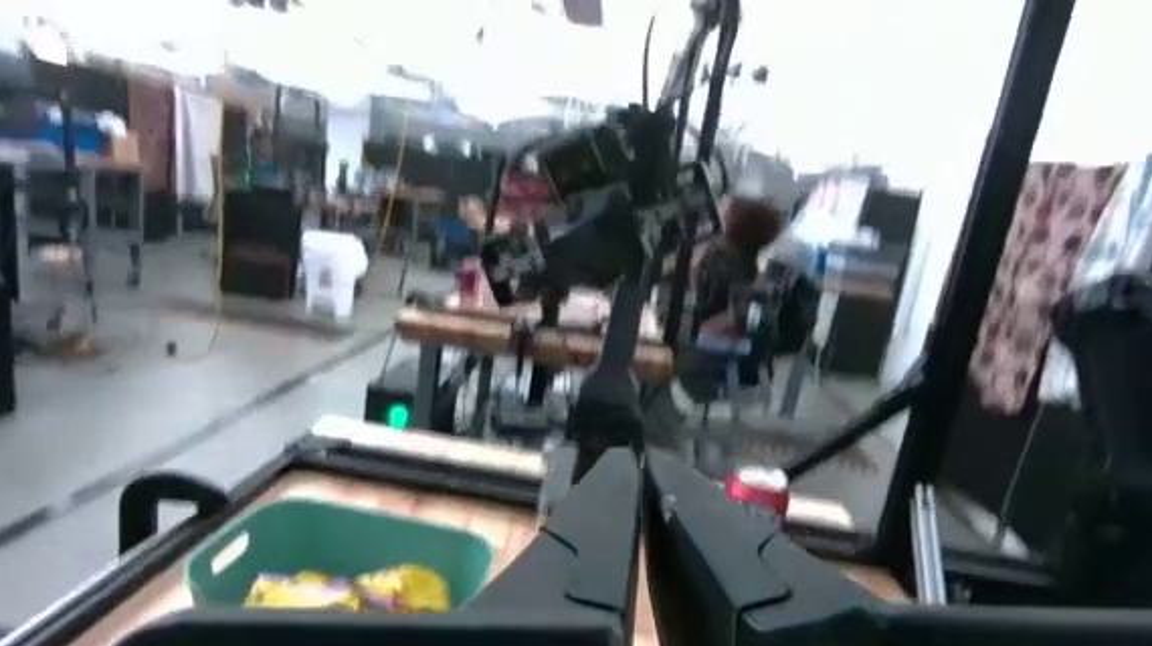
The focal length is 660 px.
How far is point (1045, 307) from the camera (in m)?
3.030
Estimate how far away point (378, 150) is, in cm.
518.7
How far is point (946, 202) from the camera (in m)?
4.462
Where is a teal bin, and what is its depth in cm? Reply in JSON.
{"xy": [300, 535], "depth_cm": 56.7}
